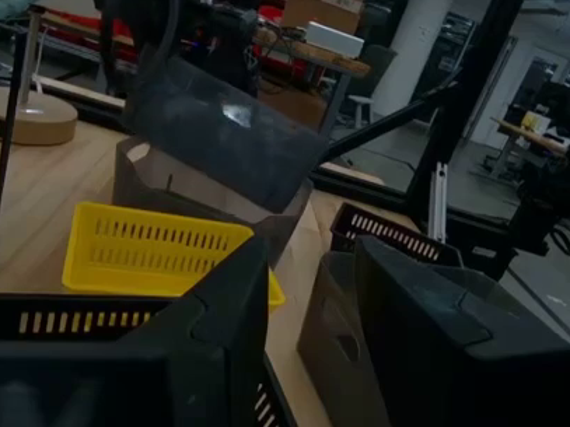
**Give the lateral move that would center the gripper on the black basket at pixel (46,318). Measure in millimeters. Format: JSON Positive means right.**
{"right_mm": -147}

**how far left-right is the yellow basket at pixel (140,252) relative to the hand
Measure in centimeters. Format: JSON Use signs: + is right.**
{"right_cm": -13.0}

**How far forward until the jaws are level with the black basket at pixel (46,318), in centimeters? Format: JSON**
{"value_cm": 12.6}

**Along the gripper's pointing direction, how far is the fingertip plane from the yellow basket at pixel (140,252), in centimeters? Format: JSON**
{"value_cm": 25.5}

